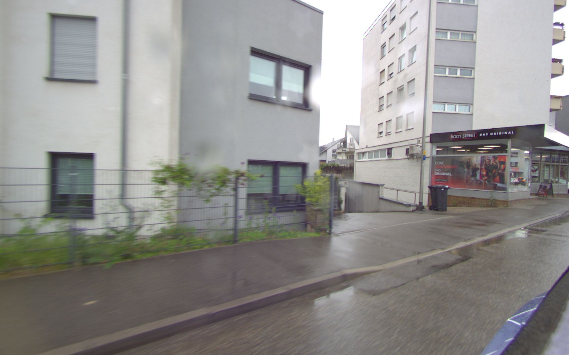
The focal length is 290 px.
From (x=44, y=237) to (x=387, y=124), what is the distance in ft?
97.3

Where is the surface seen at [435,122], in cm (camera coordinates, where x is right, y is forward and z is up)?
(1213, 2306, 390)

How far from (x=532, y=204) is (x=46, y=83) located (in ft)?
62.5

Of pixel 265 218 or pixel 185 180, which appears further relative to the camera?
pixel 265 218

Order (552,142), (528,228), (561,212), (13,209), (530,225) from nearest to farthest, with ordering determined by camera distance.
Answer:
(13,209)
(528,228)
(530,225)
(561,212)
(552,142)

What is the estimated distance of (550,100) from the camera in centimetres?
2369

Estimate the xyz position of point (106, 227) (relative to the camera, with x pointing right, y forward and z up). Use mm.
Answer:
(-3764, 6374, -1127)

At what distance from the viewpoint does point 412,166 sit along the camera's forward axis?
70.9 ft

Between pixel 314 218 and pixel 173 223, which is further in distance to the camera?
pixel 314 218

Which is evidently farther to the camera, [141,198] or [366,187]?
[366,187]

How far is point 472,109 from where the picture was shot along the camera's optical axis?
76.7 ft

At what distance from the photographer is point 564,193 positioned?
21.9 metres

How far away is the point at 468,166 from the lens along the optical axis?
627 inches

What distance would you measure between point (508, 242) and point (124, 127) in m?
17.0

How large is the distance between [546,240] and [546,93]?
23732mm

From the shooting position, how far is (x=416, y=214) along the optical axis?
10.8 metres

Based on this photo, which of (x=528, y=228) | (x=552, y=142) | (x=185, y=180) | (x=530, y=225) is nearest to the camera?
(x=185, y=180)

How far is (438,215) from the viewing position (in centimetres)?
1001

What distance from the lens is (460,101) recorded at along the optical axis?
23.3 m

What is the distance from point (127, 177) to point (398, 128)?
26.6 meters

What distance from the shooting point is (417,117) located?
2469cm

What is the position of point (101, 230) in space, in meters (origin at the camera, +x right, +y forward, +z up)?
(-3.89, 6.39, -1.17)

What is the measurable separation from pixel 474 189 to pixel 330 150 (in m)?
56.8
